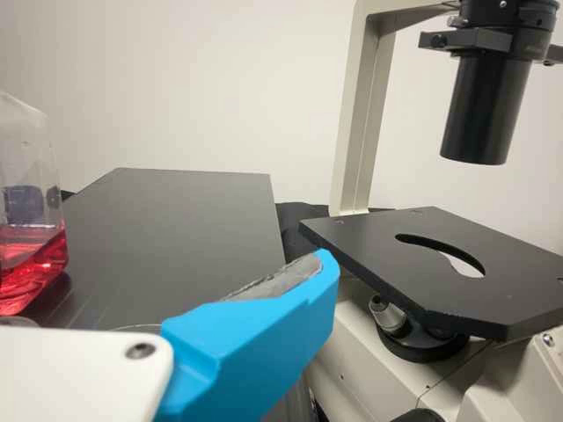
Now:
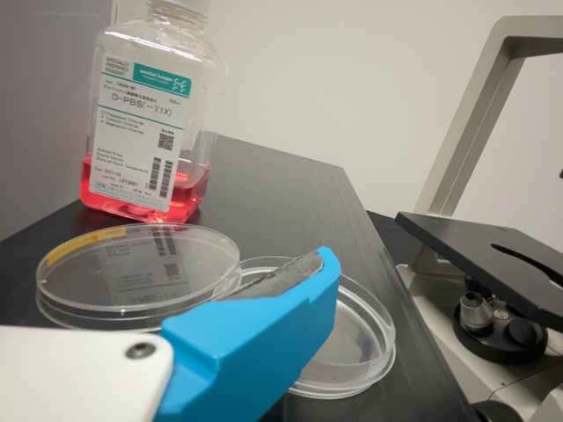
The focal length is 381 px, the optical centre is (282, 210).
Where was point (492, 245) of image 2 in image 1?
[396, 237]
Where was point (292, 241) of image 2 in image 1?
[169, 288]
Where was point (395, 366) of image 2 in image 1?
out of view
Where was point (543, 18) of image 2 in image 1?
out of view
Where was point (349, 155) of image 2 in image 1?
[289, 154]
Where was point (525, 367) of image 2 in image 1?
[450, 361]
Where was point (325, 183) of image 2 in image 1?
[240, 198]
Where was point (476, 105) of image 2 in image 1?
[357, 93]
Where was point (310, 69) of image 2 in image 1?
[229, 76]
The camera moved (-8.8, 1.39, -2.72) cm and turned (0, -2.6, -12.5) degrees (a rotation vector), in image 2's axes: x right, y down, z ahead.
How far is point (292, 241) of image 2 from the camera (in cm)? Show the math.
In image 1: (169, 288)
Lens distortion: small
Corrected for the turn = (169, 288) rotated by (0, 2.6, 12.5) degrees = (174, 263)
Disparity in x = 174 - 292 = -118 px
Pixels from centre = 174 - 282 = -108 px
Depth = (focal length · move right - pixels from centre · move ahead) / disparity = (381 · (-8.8) - (-108) · (-2.72)) / (-118) = (-3352.8 - 293.76) / (-118) = -3646.56 / (-118) = 30.9 cm
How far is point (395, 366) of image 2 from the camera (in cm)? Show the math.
In image 1: out of view, so can't triangulate
Estimated depth ≈ 19.5 cm
